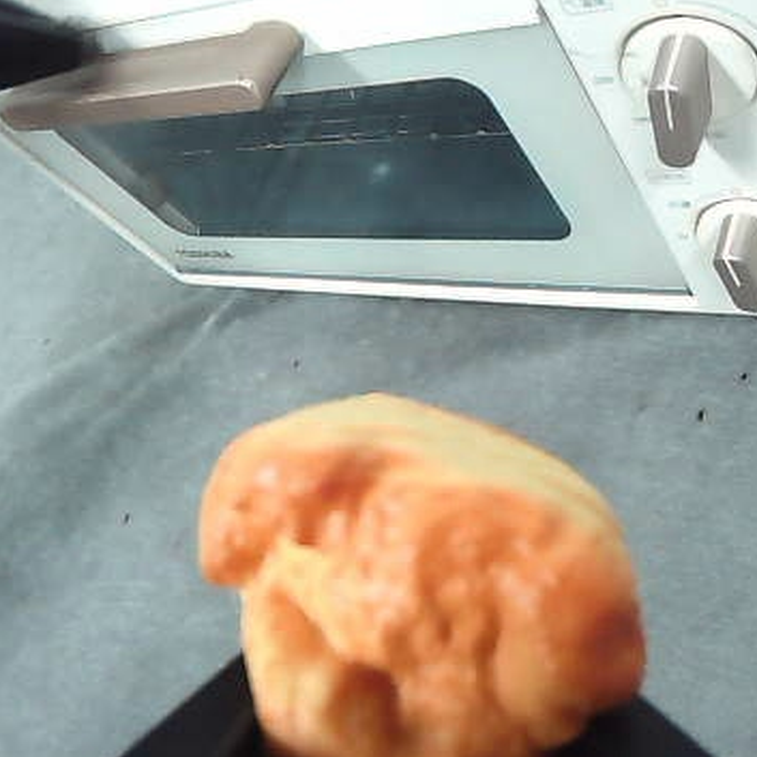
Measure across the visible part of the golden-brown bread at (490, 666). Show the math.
Physical size ~ 3.7 cm
Endpoints: (247, 666), (644, 666)
Apparent size = 644 - 247 = 397 px
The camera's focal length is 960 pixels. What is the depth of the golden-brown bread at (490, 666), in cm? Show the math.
Distance = focal length * physical size / apparent size = 960 * 3.7 / 397 = 8.9 cm
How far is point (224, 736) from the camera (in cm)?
9.2
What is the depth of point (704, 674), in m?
0.334
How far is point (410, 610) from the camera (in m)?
0.083
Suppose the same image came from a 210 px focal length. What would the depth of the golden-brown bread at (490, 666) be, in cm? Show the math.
Distance = focal length * physical size / apparent size = 210 * 3.7 / 397 = 2.0 cm
